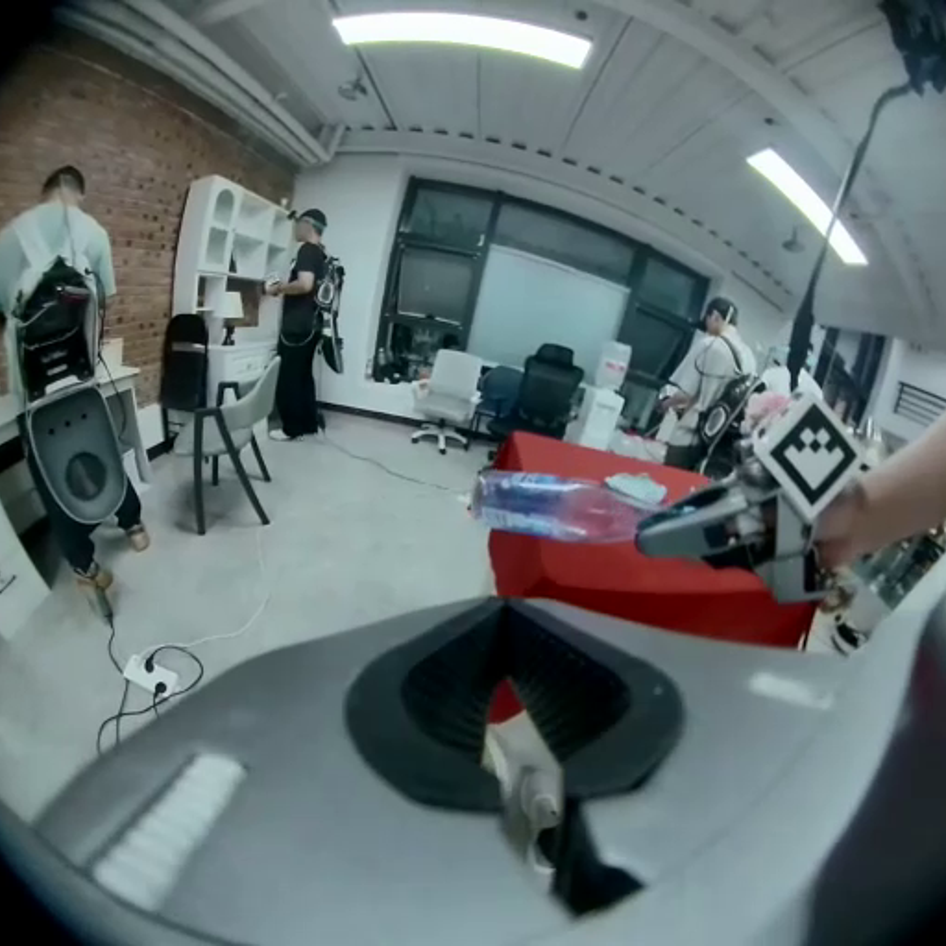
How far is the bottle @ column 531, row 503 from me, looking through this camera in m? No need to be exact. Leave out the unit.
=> 0.27
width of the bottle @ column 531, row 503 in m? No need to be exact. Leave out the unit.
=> 0.06
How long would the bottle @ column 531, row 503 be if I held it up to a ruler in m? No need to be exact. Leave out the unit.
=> 0.17
